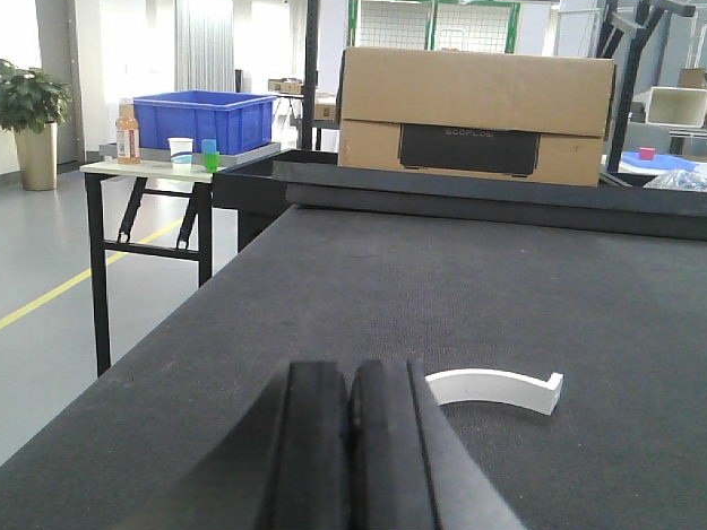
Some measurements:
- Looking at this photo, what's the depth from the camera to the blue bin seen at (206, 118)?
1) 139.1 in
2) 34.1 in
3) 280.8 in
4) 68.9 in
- 4
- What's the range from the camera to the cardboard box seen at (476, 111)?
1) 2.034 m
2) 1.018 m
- 2
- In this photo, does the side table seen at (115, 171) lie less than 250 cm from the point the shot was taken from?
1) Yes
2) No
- 1
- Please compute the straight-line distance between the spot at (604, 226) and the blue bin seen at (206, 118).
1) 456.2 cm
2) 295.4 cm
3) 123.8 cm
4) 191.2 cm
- 3
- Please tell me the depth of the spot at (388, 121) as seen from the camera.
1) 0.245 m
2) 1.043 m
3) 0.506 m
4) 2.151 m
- 2
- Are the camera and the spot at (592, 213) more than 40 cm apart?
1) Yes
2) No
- 1
